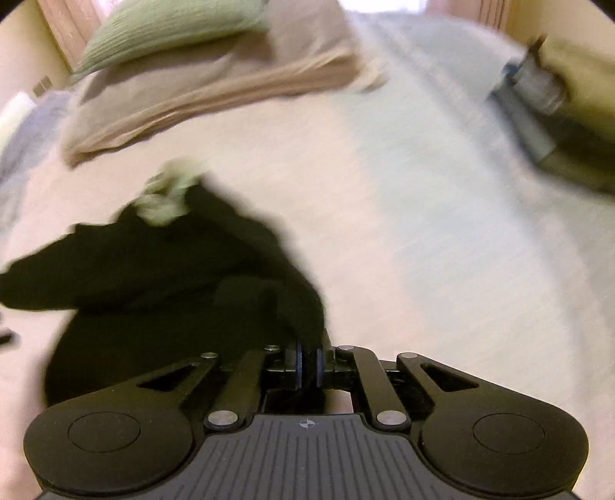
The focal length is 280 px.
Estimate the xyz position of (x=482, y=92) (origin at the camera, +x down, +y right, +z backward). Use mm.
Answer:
(-402, 436, -486)

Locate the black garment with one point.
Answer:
(162, 277)

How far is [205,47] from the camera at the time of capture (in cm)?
40.5

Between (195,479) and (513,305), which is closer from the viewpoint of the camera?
(195,479)

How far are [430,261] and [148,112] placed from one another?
54.0cm

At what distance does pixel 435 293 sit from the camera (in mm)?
307

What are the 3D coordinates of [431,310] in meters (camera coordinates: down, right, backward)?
(0.057, 0.150, -0.299)

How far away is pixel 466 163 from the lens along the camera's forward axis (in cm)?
39.4

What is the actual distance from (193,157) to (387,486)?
0.494m

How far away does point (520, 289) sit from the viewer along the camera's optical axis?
11.71 inches

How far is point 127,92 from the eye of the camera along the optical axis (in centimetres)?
39.4

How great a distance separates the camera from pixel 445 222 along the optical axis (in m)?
0.350

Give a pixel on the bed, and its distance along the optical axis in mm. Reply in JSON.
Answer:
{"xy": [423, 231], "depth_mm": 347}

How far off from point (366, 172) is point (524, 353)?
334 mm

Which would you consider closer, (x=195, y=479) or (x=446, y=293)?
(x=195, y=479)

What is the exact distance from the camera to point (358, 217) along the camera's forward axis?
14.29 inches

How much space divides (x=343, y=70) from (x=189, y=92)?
305 mm

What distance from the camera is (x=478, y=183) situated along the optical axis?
376 millimetres
